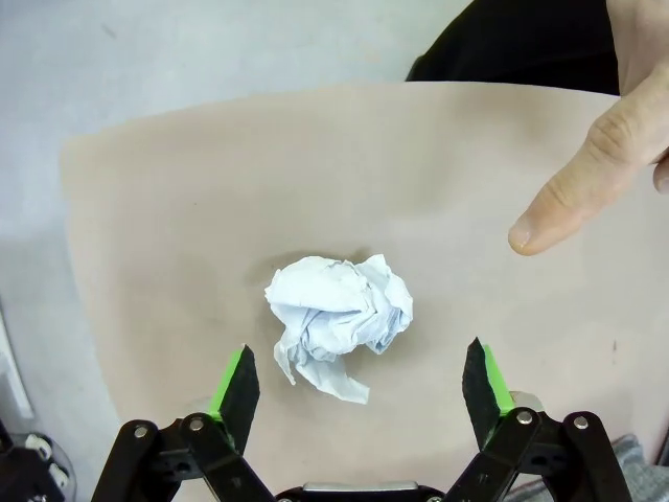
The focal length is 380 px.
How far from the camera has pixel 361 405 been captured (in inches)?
7.41

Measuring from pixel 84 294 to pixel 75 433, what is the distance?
137.0 centimetres

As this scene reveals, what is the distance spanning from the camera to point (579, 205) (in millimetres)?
104

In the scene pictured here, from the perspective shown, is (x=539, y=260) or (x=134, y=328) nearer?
(x=134, y=328)

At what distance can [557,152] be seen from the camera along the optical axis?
18.2 centimetres

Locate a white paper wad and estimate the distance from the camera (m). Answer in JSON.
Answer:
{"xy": [339, 314], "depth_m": 0.137}

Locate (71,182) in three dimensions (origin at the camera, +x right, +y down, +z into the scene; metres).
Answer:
(-0.130, -0.036, 0.149)

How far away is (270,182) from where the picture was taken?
0.17 metres

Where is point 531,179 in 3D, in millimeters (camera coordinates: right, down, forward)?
(103, -41, 182)

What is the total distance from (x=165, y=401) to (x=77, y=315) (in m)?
1.10

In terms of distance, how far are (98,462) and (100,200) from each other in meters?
1.45

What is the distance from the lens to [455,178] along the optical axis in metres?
0.18

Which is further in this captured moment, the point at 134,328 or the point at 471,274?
the point at 471,274

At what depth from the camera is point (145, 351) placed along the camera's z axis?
0.549 ft

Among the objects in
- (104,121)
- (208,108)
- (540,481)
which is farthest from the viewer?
(104,121)

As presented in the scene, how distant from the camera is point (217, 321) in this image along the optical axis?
0.17m

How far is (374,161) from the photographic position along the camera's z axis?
16.9 centimetres

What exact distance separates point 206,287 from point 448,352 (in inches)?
4.99
